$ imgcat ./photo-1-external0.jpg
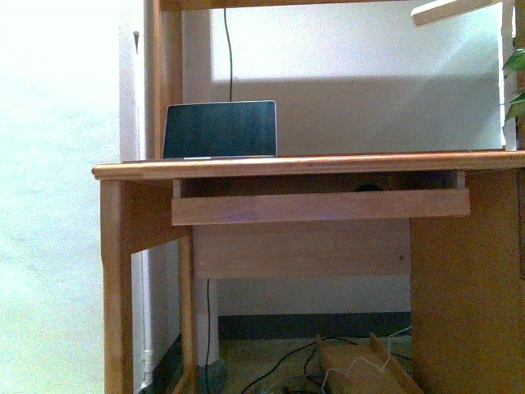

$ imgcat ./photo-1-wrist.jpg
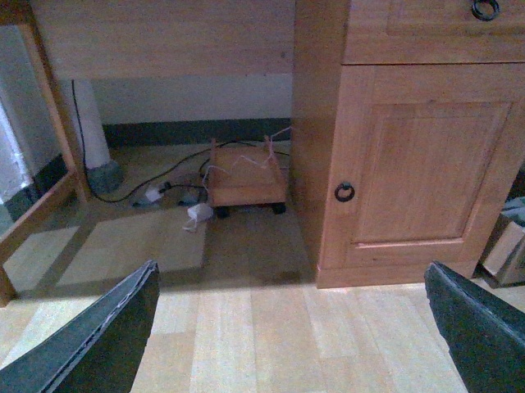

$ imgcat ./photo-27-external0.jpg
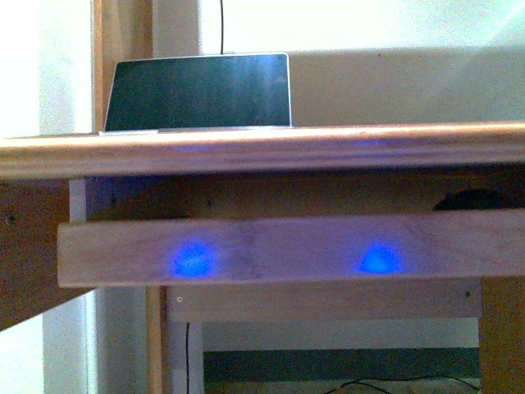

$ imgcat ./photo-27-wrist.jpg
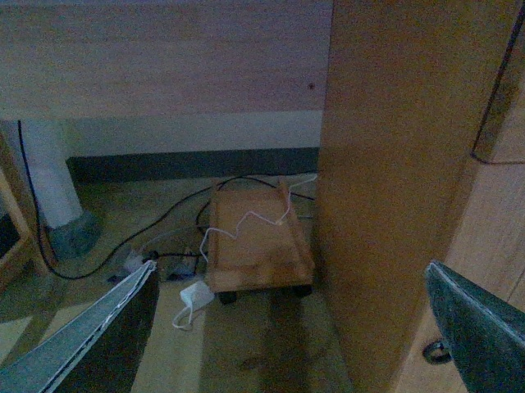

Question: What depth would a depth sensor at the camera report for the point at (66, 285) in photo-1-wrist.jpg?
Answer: 83.5 cm.

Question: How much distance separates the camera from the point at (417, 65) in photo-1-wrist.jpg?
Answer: The depth is 57.3 cm.

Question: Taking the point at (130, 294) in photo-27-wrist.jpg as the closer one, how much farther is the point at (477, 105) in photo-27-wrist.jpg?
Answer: About 16.1 cm.

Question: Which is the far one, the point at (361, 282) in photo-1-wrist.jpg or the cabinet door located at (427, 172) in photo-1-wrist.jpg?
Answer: The point at (361, 282) in photo-1-wrist.jpg is deeper.

